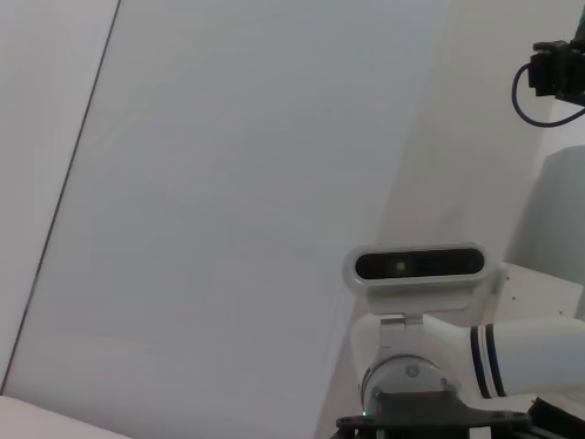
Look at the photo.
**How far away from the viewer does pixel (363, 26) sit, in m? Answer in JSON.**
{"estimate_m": 0.905}

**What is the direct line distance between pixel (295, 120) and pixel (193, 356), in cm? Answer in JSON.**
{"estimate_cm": 31.8}

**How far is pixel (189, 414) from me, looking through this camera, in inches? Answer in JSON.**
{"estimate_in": 34.1}

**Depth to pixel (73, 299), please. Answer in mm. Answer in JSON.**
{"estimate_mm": 879}

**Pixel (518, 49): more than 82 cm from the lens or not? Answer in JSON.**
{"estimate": true}

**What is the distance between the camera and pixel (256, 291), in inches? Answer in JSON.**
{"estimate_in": 34.5}

